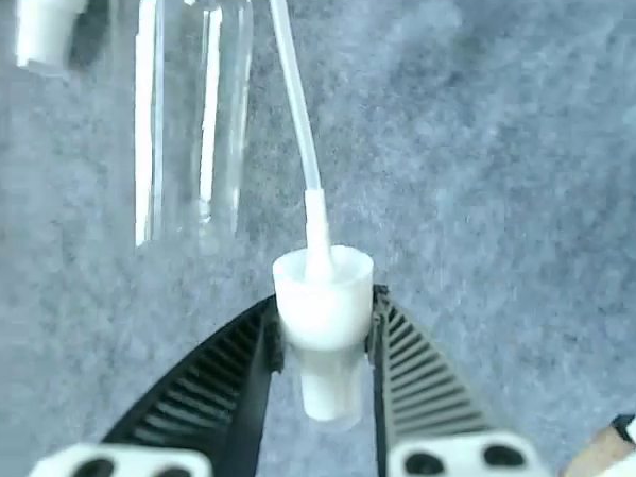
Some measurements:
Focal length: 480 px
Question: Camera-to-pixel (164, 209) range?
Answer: It's 20.7 centimeters away.

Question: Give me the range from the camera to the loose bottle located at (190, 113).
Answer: About 18.9 centimeters from the camera.

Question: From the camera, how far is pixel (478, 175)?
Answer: Depth: 17.7 centimeters.

